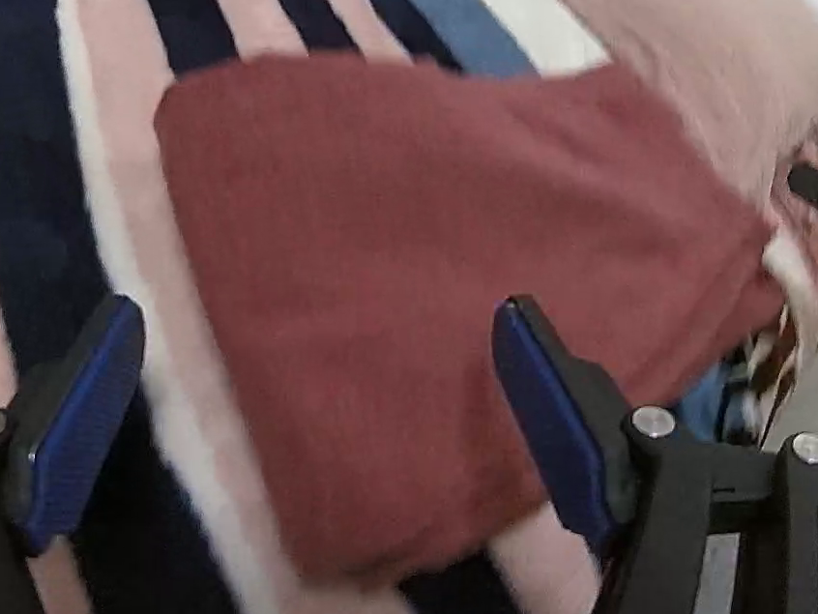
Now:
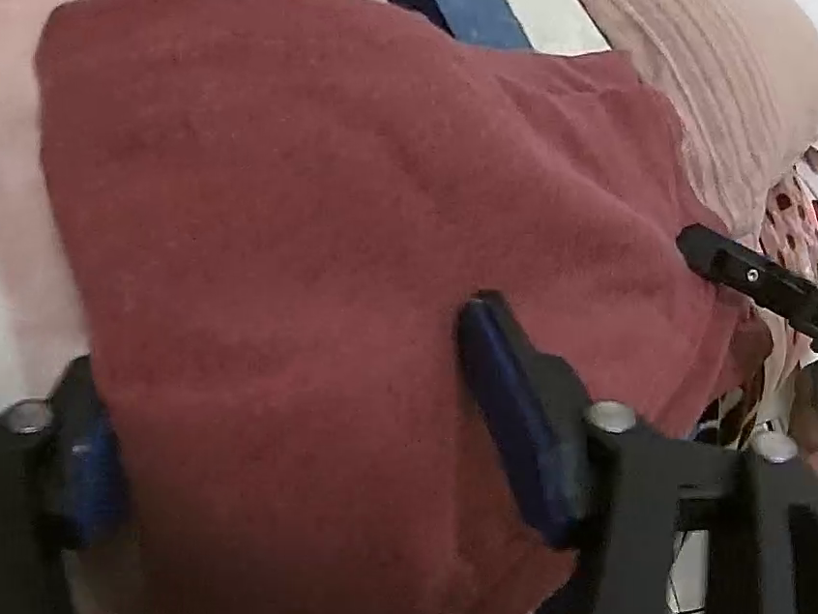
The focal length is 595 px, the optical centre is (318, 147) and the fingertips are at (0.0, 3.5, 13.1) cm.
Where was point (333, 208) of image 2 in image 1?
[385, 228]
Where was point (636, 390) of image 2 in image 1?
[642, 339]
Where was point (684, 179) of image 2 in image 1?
[688, 162]
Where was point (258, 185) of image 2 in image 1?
[326, 216]
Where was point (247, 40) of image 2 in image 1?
[303, 106]
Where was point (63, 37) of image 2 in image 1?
[164, 110]
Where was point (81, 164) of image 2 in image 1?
[195, 205]
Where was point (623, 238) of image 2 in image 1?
[627, 219]
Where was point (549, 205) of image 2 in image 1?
[560, 204]
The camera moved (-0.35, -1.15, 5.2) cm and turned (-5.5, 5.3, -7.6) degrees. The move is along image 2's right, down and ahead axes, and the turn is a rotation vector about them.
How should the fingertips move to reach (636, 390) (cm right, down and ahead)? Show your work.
In image 1: (642, 339)
Lens distortion: large, but it mostly cancels out here
Without the rotation = (642, 339) rotated by (5.5, -5.3, 7.6) degrees = (544, 306)
Shift in x = 544 - 636 = -92 px
Pixels from centre = 544 - 318 = 226 px
Depth = (focal length * move right - pixels from centre * move ahead) / shift = (595 * (-0.35) - 226 * 5.2) / (-92) = (-208.25 - 1175.2) / (-92) = -1383.45 / (-92) = 15.0 cm
Right of the camera: about 9.6 cm
Down from the camera: about 7.4 cm
Offset = (right, down, depth) - fingertips = (9.6, 7.4, 15.0) - (0.0, 3.5, 13.1) = (9.6, 3.9, 1.9) cm
If I closed now, would that point be between the fingertips? no
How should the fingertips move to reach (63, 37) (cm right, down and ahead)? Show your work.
In image 1: (164, 110)
Lens distortion: too large to triangulate
Estimated depth: about 13.2 cm
Right of the camera: about -6.1 cm
Down from the camera: about -2.7 cm
Offset = (right, down, depth) - fingertips = (-6.1, -2.7, 13.2) - (0.0, 3.5, 13.1) = (-6.1, -6.2, 0.1) cm
If I closed now, would that point be between the fingertips? no
